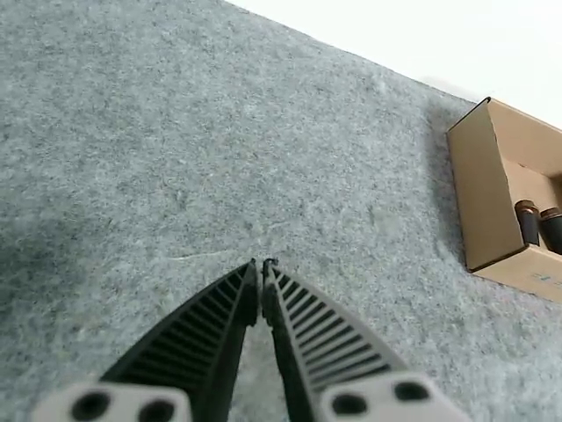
[request] Identify the one closer to the camera: point 168,277 or point 528,236.
[reply] Weighing point 168,277 against point 528,236 for camera distance, the nearer is point 168,277.
[request] Estimate the true distance between point 397,196 and point 452,51. No need to be exact.
[reply] As the crow flies, point 397,196 to point 452,51 is 170 millimetres.
[request] Is it point 355,68 or point 397,196 that's farther from the camera?
[reply] Looking at point 355,68 and point 397,196, the one further back is point 355,68.
[request] camera to point 86,20 distance pls
No need to be exact.
[reply] The camera is separated from point 86,20 by 277 millimetres.
[request] Distance of point 300,253 from the lens? No need to be exact.
[reply] The camera sees point 300,253 at a depth of 254 millimetres.
[request] What's the depth of point 452,51 in this frame? No need to be exact.
[reply] The distance between the camera and point 452,51 comes out to 380 millimetres.
